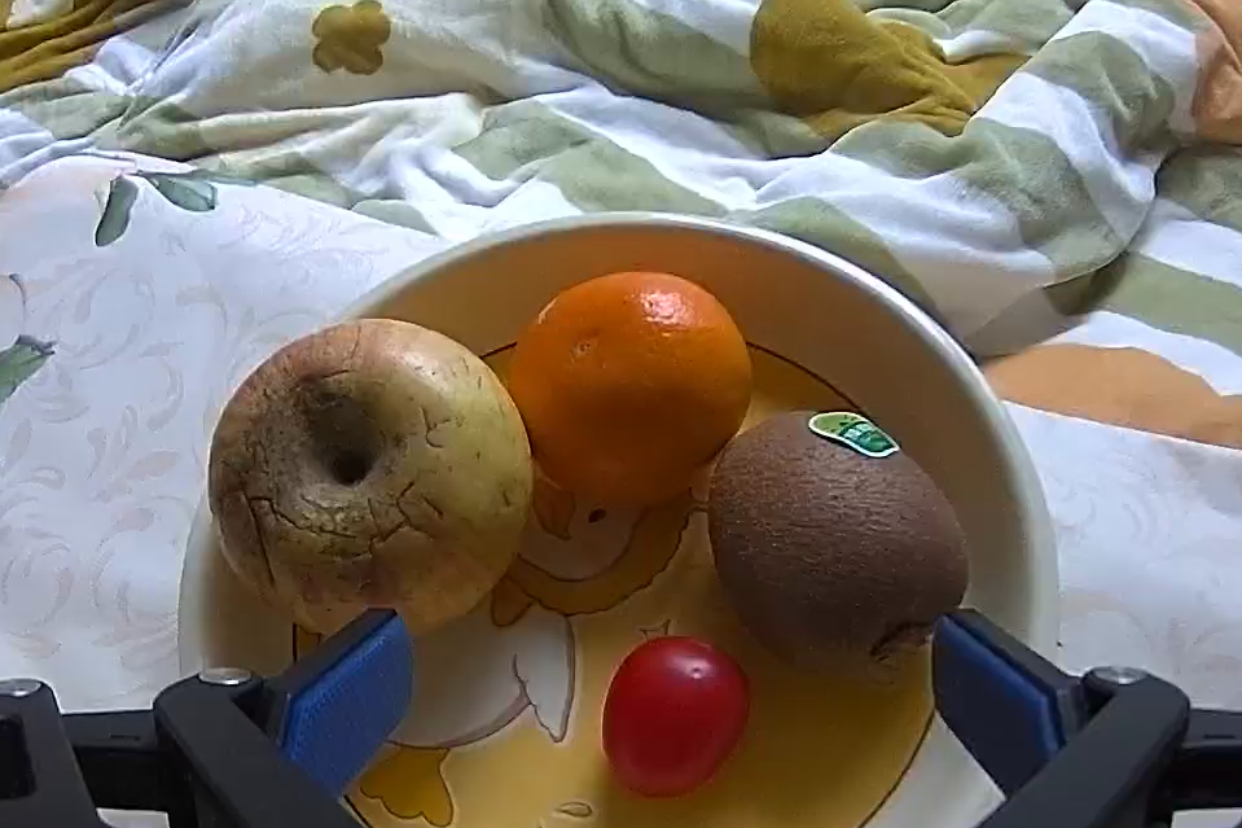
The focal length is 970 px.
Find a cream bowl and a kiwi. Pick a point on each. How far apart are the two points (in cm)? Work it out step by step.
Cream bowl: at (1030, 494), depth ≈ 19.9 cm
Kiwi: at (835, 546), depth ≈ 18.8 cm
Gap in the image plane ≈ 4.6 cm
Depth gap = 19.9 - 18.8 = 1.1 cm
Distance = sqrt(gap in the image plane^2 + depth gap^2) = sqrt(4.6^2 + 1.1^2) = 4.7 cm
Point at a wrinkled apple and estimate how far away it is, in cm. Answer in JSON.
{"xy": [369, 487], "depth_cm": 18.2}
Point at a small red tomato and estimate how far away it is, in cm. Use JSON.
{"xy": [676, 714], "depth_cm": 18.4}
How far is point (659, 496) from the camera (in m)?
0.222
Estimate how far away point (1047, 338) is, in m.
0.476
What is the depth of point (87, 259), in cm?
31.1
